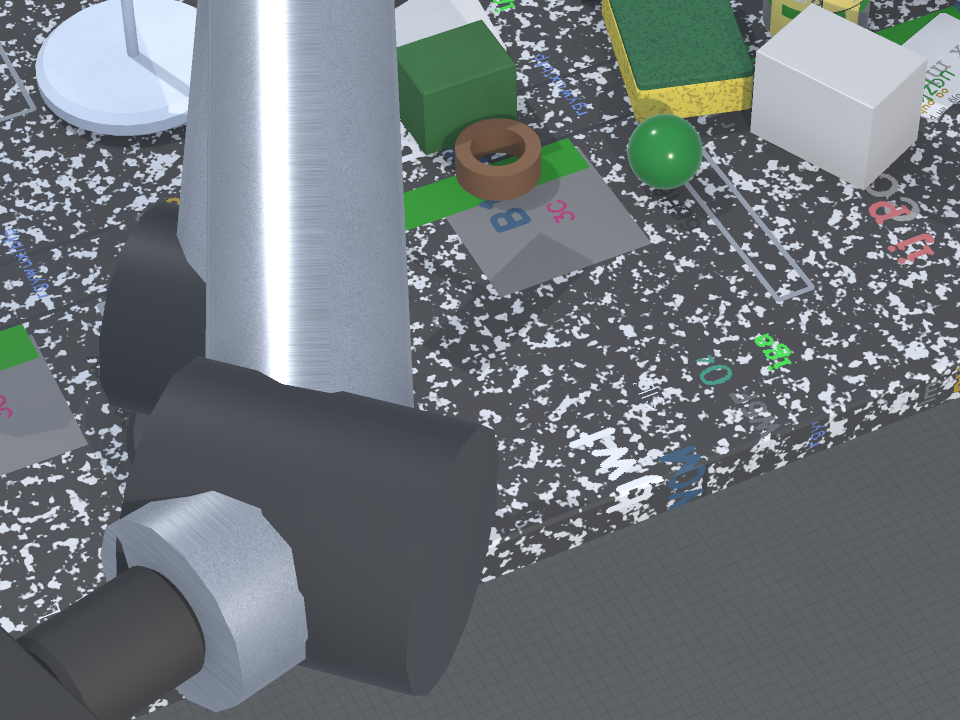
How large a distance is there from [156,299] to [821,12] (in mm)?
474

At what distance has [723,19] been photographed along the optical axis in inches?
63.30

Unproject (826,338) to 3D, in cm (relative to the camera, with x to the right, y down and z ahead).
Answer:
(18.8, -1.2, 147.2)

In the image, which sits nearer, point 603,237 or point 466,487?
point 466,487

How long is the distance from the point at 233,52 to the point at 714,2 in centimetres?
53.9

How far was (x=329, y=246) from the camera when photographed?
42.13 inches

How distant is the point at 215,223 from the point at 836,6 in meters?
0.612

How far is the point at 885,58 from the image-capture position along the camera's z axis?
5.032 feet

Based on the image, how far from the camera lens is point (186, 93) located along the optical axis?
5.225 feet

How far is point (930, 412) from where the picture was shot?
2.307 metres

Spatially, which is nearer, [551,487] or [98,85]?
[551,487]

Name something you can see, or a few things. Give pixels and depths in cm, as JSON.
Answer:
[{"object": "ball", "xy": [665, 151], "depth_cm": 152.4}]

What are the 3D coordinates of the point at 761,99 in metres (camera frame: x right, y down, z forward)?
(0.162, -0.150, 1.563)

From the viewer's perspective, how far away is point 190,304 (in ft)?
4.238

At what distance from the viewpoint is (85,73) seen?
5.271 feet

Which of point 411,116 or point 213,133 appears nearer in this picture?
point 213,133

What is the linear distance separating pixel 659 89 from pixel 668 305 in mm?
153

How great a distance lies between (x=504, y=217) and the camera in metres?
1.542
